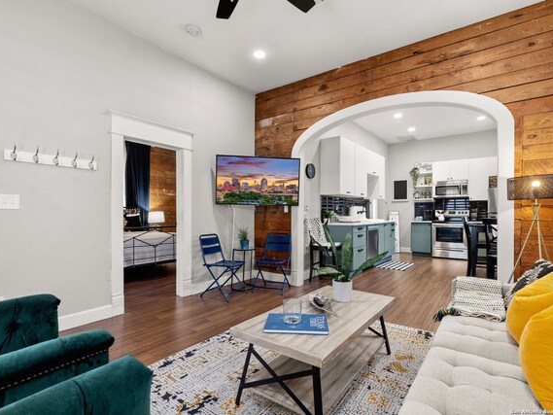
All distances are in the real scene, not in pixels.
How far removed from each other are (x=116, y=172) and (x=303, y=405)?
299 cm

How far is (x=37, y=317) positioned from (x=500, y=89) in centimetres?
430

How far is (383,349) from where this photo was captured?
2.46 m

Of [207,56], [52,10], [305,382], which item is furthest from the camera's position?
[207,56]

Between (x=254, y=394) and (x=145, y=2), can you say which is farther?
(x=145, y=2)

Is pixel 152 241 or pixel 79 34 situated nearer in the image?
pixel 79 34

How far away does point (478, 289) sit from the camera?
236 cm

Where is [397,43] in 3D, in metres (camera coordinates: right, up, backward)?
(1.50, 2.04, -3.54)

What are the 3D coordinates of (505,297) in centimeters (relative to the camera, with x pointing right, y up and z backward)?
(178, -70, -219)

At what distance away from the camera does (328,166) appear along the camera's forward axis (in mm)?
5521

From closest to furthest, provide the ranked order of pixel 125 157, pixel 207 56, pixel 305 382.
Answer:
pixel 305 382 < pixel 207 56 < pixel 125 157

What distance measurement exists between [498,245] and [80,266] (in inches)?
171

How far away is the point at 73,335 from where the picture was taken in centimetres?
128

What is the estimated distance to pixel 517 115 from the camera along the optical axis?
2843 mm

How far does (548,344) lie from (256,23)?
3603 millimetres

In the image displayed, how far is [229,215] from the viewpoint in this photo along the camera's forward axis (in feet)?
15.4

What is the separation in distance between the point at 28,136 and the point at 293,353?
3.00 meters

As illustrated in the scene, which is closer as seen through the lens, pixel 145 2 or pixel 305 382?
pixel 305 382

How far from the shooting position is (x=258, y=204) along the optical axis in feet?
14.4

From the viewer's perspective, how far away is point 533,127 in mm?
2761

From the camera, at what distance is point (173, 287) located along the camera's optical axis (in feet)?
14.9

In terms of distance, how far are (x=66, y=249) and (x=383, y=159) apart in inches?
268

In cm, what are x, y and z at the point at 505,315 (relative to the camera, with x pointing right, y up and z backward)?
(155, -73, -191)
